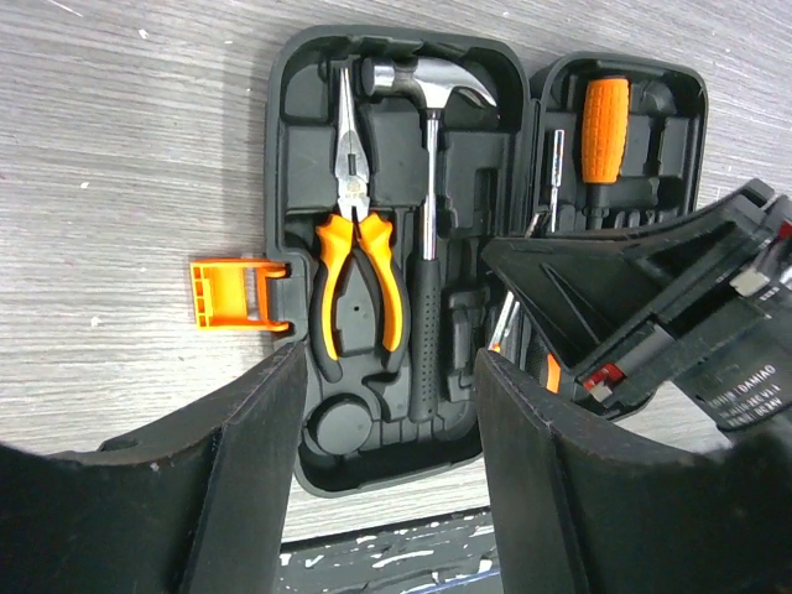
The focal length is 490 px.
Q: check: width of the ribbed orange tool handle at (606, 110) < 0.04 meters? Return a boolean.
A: true
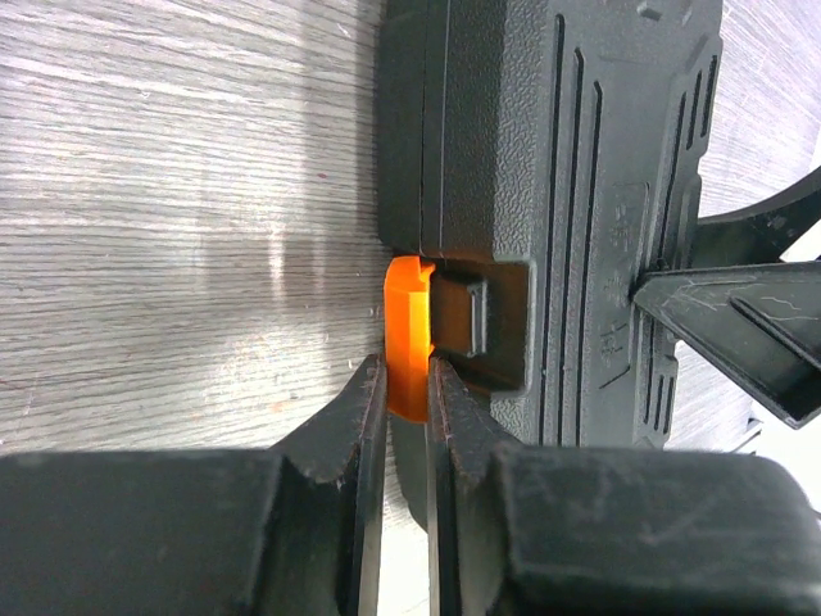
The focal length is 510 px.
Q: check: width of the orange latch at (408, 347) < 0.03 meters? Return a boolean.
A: true
